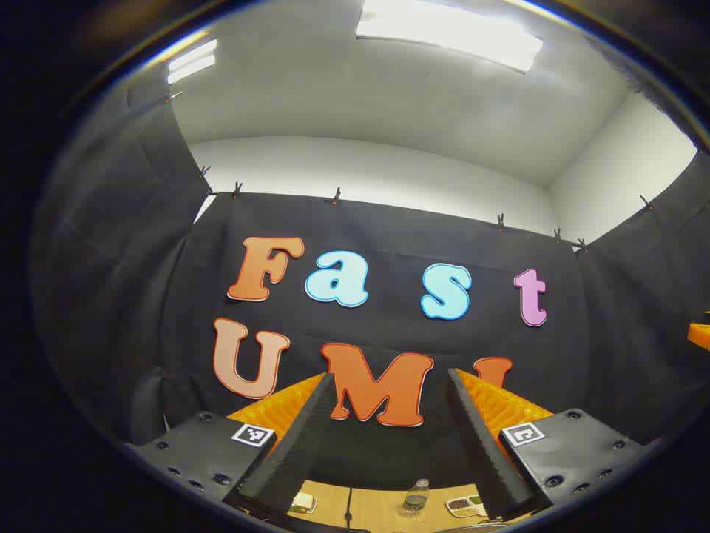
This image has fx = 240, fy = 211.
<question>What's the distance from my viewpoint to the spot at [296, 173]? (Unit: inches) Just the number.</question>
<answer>64.5</answer>
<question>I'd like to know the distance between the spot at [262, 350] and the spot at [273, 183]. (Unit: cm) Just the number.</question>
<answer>148.3</answer>
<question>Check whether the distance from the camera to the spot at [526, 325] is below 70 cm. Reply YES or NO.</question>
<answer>YES</answer>
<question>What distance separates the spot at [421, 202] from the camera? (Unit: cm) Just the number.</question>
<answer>149.7</answer>
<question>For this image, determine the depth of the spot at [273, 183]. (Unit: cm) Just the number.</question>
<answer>161.4</answer>
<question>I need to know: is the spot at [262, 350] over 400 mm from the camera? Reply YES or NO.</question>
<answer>YES</answer>
